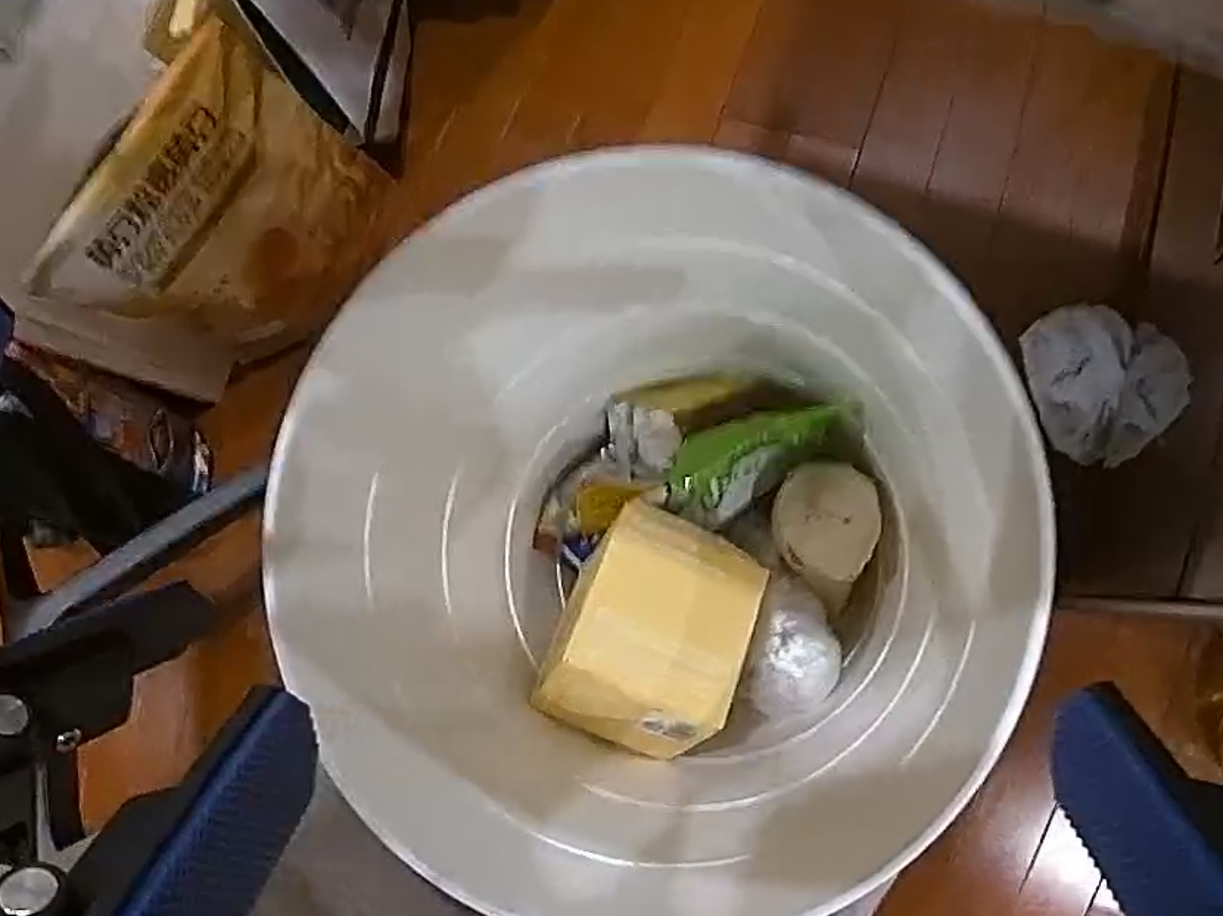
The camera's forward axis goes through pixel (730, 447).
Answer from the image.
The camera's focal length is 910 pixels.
How is the green wrapper positioned relative to the camera? Give its x, y, z in millimetres, where the axes are x right, y down, z forward.
=> (28, -2, 432)
Where would the tan cup be in the camera's coordinate system (x right, y down, z forward)? Give x, y, z in millimetres.
=> (66, 33, 436)
Estimate the camera-relative 3D coordinates of the crumpled paper ball. Units: millimetres. Axes: x right, y down, z forward.
=> (347, -60, 706)
